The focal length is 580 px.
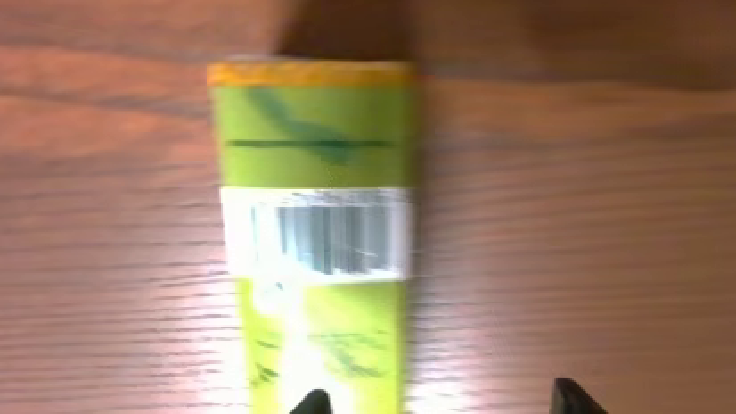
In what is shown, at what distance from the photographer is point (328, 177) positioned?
0.12 meters

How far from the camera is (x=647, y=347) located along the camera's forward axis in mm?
177

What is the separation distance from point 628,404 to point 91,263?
17.7cm

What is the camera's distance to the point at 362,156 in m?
0.12

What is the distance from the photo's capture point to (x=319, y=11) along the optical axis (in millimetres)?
162

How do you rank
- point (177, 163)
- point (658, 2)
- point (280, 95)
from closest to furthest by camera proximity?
point (280, 95) < point (658, 2) < point (177, 163)

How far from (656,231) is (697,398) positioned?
0.06 m

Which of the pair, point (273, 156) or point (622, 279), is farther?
point (622, 279)

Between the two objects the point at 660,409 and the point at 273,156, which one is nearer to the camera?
the point at 273,156

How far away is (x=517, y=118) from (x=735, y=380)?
0.12 metres

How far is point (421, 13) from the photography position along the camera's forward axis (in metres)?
0.16

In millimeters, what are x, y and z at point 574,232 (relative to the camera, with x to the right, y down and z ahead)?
(63, 8, 171)

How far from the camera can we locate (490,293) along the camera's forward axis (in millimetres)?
177

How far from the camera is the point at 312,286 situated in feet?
0.41

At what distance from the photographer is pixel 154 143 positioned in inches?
6.87

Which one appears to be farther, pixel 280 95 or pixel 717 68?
pixel 717 68

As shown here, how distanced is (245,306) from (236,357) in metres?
0.07

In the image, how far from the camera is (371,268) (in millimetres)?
123

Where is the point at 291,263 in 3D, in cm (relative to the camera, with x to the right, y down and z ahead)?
(-1.6, 1.2, 12.2)

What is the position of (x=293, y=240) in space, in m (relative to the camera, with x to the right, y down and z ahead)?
(-0.015, 0.007, 0.121)

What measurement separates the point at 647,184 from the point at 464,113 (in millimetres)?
59

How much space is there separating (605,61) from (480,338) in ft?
0.30

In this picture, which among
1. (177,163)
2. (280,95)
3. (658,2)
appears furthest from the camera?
(177,163)
